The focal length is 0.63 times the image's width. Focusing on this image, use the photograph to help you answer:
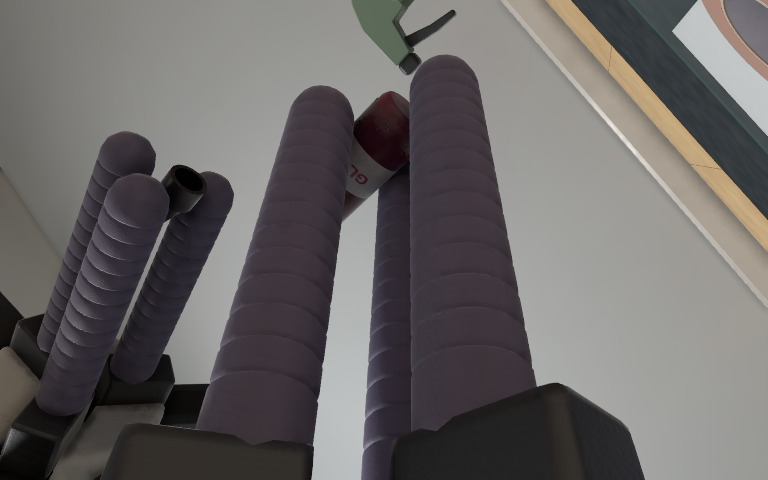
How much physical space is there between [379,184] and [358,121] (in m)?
0.018

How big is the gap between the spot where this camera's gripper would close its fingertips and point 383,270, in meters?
0.047

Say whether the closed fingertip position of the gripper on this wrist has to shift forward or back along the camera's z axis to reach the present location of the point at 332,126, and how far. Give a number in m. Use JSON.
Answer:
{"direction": "back", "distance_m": 0.023}

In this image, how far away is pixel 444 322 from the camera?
0.066 metres

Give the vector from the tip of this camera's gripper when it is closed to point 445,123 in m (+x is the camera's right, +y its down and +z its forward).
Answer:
(0.010, 0.011, -0.040)

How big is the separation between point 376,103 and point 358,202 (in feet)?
0.090

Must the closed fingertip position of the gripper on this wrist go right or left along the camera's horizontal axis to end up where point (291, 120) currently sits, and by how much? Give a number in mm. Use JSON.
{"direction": "left", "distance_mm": 24}

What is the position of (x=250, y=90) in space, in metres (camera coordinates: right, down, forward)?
(-0.583, -0.652, 2.144)

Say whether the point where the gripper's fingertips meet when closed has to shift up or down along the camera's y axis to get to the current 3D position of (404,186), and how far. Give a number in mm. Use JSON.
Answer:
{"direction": "down", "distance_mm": 20}

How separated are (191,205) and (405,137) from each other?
0.076m

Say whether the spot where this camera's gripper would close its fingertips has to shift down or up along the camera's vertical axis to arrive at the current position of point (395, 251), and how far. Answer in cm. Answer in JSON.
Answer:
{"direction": "down", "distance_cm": 3.7}

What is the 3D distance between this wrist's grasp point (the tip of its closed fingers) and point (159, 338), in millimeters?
125

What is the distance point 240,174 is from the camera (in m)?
2.241

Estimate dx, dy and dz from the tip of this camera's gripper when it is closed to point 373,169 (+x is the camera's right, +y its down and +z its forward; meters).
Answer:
(-0.005, 0.016, -0.008)

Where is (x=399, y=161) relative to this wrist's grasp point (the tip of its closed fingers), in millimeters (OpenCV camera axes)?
(2, 13, -7)

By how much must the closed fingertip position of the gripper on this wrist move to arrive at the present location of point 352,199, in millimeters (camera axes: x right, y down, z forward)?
(-11, 23, -2)

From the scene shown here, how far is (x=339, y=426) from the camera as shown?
2258mm

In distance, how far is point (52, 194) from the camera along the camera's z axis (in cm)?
278.5

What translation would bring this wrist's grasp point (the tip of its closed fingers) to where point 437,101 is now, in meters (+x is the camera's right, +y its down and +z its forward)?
(0.009, 0.005, -0.034)

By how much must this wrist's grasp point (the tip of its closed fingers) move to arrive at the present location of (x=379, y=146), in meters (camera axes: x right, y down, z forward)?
(-0.003, 0.010, -0.012)
